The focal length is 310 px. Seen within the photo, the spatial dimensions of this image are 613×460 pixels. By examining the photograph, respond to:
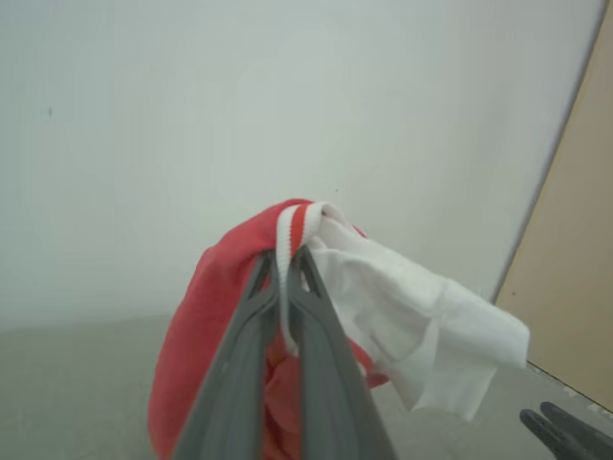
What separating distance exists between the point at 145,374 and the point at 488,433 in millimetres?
384

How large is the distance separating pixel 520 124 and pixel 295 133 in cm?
89.4

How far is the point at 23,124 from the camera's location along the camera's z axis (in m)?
0.384

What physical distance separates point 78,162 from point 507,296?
1.503m

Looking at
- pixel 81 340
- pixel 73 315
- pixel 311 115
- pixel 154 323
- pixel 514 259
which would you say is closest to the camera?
pixel 81 340

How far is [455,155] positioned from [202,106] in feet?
2.471

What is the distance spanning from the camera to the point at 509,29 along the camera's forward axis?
93.3 centimetres

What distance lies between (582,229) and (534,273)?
0.724ft

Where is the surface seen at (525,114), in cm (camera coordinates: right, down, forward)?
(74.3, -39.1, 109.8)

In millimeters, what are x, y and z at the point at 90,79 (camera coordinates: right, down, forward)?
(-312, -220, 417)

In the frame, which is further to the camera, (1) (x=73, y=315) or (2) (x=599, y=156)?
(2) (x=599, y=156)

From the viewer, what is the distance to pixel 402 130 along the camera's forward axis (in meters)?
0.800

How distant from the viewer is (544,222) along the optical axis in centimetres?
120.4

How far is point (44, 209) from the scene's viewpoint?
42.1cm

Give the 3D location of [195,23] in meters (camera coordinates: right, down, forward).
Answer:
(-0.176, -0.329, 0.480)

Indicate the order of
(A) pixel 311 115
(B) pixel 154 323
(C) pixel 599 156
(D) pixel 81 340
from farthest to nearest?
(C) pixel 599 156 → (A) pixel 311 115 → (B) pixel 154 323 → (D) pixel 81 340

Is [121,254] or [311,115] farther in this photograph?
[311,115]

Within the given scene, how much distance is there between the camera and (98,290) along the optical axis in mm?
491

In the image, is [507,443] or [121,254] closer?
[507,443]

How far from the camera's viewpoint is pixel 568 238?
113.7cm

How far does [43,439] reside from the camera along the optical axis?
0.656 feet

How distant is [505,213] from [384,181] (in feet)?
2.274

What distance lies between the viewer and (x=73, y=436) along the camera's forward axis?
0.688 feet
